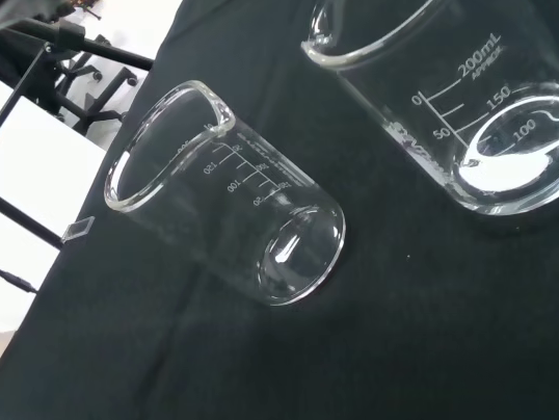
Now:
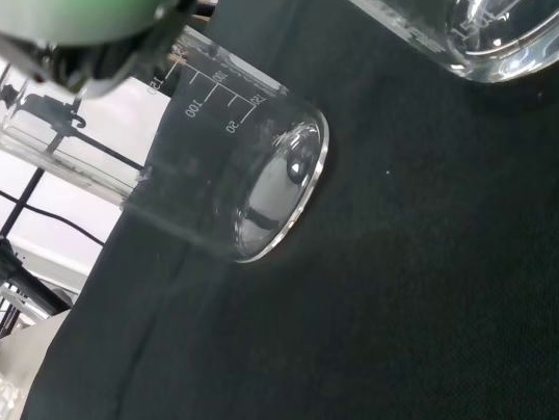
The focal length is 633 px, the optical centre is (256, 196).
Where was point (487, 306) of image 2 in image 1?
[499, 345]
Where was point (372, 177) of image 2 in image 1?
[394, 257]
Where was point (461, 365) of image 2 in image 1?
[487, 377]
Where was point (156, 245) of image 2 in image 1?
[141, 279]
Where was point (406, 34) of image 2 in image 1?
[444, 183]
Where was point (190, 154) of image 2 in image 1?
[241, 222]
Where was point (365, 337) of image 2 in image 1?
[410, 360]
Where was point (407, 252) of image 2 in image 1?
[435, 310]
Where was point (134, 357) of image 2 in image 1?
[145, 373]
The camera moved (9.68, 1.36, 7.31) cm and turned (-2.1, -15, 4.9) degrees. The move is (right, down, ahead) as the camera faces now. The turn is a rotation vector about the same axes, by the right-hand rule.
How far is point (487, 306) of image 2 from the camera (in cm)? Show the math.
Match in image 1: (499, 345)
Lens distortion: small
Without the rotation = (499, 345) rotated by (2.1, 15, -4.9) degrees = (726, 310)
Shift in x = 726 - 487 = 239 px
Pixels from centre = 726 - 256 = 470 px
Depth = (focal length · move right - pixels from centre · move ahead) / shift = (633 · 9.68 - 470 · 7.31) / 239 = (6127.44 - 3435.7) / 239 = 2691.74 / 239 = 11.3 cm
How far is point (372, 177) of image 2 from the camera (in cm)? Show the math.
Match in image 1: (394, 257)
Lens distortion: small
Without the rotation = (394, 257) rotated by (2.1, 15, -4.9) degrees = (586, 218)
Shift in x = 586 - 372 = 214 px
Pixels from centre = 586 - 256 = 330 px
Depth = (focal length · move right - pixels from centre · move ahead) / shift = (633 · 9.68 - 330 · 7.31) / 214 = (6127.44 - 2412.3) / 214 = 3715.14 / 214 = 17.4 cm
